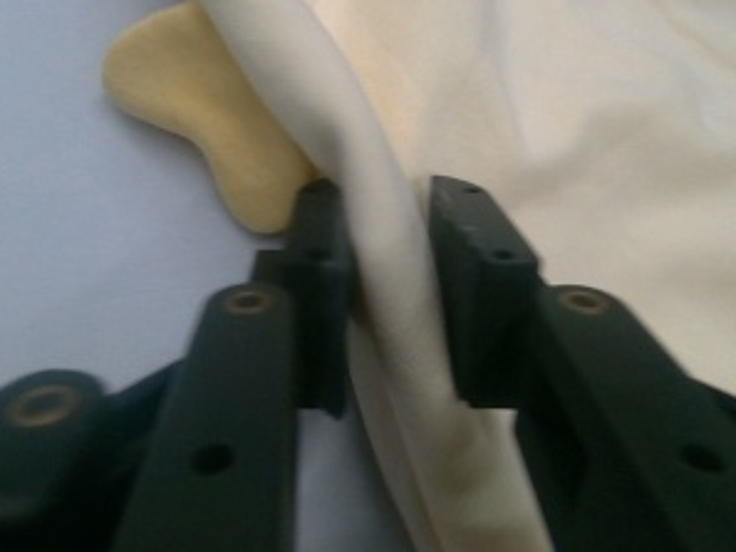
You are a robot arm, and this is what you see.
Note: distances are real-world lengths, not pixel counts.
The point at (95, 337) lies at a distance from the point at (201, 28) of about 60 mm.
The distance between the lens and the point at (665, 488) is 50 mm.
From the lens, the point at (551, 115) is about 130 mm away.
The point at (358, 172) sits 95 mm from the camera.
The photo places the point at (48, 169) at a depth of 100 mm.
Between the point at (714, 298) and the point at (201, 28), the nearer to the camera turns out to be the point at (201, 28).
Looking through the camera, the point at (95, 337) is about 94 mm away.
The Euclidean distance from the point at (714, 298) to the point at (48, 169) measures 147 mm.
